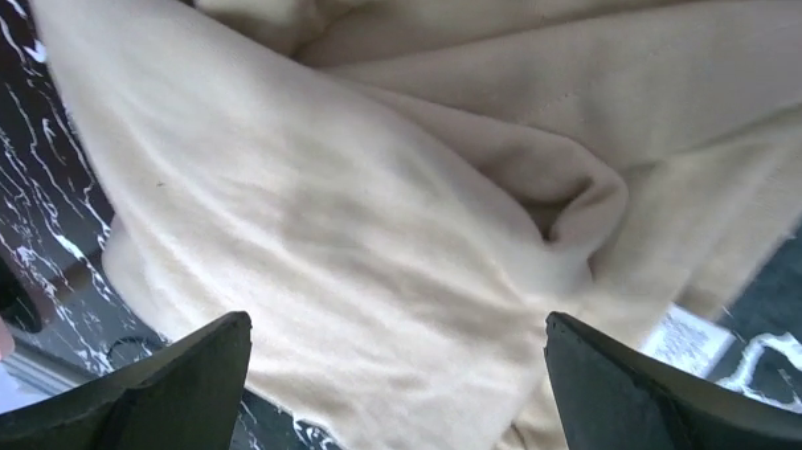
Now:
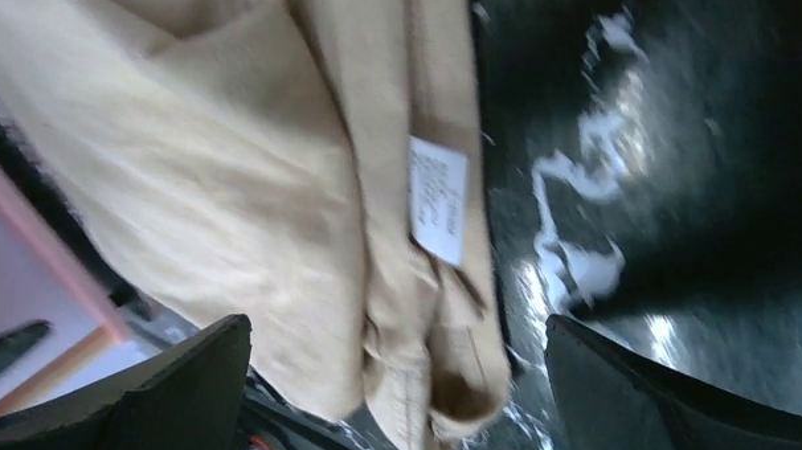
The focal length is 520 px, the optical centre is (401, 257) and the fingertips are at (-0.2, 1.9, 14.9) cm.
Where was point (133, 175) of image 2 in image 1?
[290, 265]
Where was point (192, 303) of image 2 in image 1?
[270, 376]
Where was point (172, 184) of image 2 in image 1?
[351, 286]
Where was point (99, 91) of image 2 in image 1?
[301, 187]
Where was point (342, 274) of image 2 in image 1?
[522, 390]
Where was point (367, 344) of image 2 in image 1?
[505, 445]
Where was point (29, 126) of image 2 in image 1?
[117, 174]
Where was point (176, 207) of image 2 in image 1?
[333, 301]
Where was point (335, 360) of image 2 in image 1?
out of view
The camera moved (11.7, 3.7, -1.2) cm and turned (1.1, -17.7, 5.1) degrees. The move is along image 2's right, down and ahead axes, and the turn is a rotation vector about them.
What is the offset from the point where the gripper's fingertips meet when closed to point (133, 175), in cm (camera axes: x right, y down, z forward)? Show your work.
In image 1: (290, 265)
Lens distortion: small
With the camera's turn undone = (290, 265) rotated by (-1.1, 17.7, -5.1) degrees = (454, 277)
Parallax in x = 454 - 133 = 321 px
Pixels from centre = 454 - 401 = 53 px
Depth = (focal length × move right - pixels from centre × move ahead) / parallax = (520 × 11.7 - 53 × (-1.2)) / 321 = (6084 - (-63.6)) / 321 = 6147.6 / 321 = 19.2 cm
Right of the camera = (x - centre x) × depth / focal length = (133 - 401) × 19.2 / 520 = -9.9 cm
Down from the camera = (y - centre y) × depth / focal length = (175 - 257) × 19.2 / 520 = -3.0 cm
From the fingertips = (right, down, depth) - fingertips = (-9.9, -3.0, 19.2) - (-0.2, 1.9, 14.9) = (-9.7, -4.9, 4.3) cm
Between the fingers? no
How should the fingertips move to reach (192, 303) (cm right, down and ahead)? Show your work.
In image 1: (270, 376)
Lens distortion: small
With the camera's turn undone = (270, 376) rotated by (-1.1, 17.7, -5.1) degrees = (444, 387)
Parallax in x = 444 - 192 = 252 px
Pixels from centre = 444 - 401 = 43 px
Depth = (focal length × move right - pixels from centre × move ahead) / parallax = (520 × 11.7 - 43 × (-1.2)) / 252 = (6084 - (-51.6)) / 252 = 6135.6 / 252 = 24.3 cm
Right of the camera = (x - centre x) × depth / focal length = (192 - 401) × 24.3 / 520 = -9.8 cm
Down from the camera = (y - centre y) × depth / focal length = (303 - 257) × 24.3 / 520 = 2.1 cm
From the fingertips = (right, down, depth) - fingertips = (-9.8, 2.1, 24.3) - (-0.2, 1.9, 14.9) = (-9.6, 0.2, 9.4) cm
Between the fingers? no
